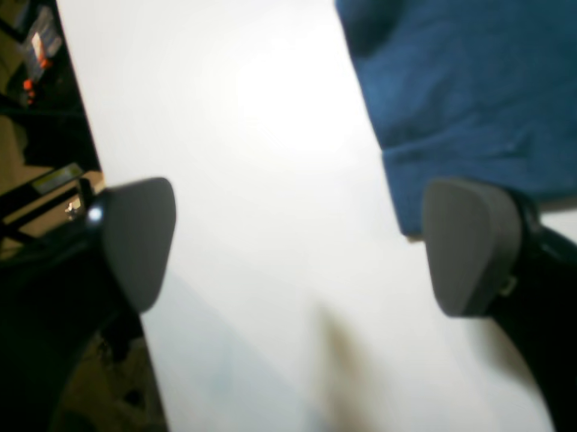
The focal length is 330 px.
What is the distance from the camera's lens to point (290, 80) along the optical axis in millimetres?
209

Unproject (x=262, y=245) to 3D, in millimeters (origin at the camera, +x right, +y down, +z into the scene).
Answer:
(-18, 21, 227)

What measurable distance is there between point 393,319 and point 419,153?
0.296ft

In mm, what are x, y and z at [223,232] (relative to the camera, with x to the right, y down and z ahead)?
(-48, 12, 247)

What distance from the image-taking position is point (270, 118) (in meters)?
0.22

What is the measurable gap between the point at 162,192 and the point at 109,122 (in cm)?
28.1

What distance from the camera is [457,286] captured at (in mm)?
74

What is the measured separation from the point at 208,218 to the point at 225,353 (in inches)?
4.09

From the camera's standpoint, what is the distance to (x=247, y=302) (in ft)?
0.77

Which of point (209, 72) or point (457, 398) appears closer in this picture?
point (457, 398)

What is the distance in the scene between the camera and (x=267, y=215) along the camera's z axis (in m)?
0.22

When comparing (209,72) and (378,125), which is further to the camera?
(209,72)

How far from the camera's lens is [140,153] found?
0.30 metres

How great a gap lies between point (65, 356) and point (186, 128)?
0.23 m

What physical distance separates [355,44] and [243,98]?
0.09 metres

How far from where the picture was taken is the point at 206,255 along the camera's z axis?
0.26m

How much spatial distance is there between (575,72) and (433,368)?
15.0cm

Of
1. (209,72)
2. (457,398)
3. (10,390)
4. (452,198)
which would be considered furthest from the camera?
(209,72)

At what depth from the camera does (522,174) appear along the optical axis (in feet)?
0.46

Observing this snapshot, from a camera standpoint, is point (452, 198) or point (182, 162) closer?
point (452, 198)

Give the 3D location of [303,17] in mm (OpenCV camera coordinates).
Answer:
(9, -123, 202)

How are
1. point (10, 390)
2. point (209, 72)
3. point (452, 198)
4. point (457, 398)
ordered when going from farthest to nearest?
point (209, 72) → point (457, 398) → point (452, 198) → point (10, 390)

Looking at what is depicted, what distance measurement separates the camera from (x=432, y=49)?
0.523 feet
